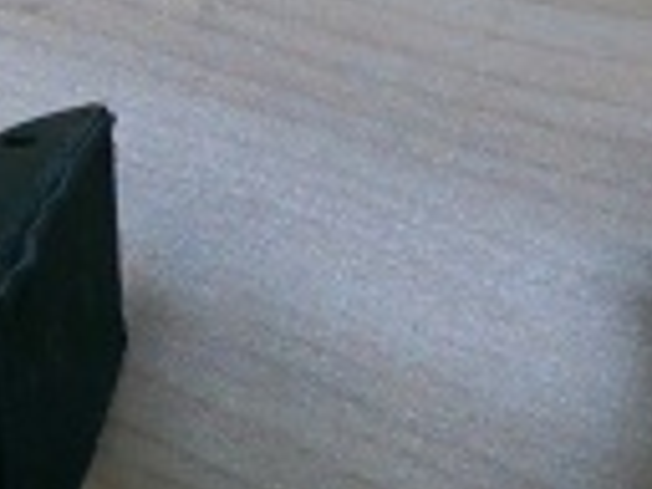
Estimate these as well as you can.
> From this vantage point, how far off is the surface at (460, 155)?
11.6 centimetres
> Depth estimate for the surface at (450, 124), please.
11.8 centimetres
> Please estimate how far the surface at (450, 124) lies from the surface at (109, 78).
3.7 centimetres
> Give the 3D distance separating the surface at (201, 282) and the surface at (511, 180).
3.4 centimetres
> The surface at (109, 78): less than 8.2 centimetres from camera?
no
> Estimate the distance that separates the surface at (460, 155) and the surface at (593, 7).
2.5 centimetres
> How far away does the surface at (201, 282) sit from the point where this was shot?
11.0 centimetres
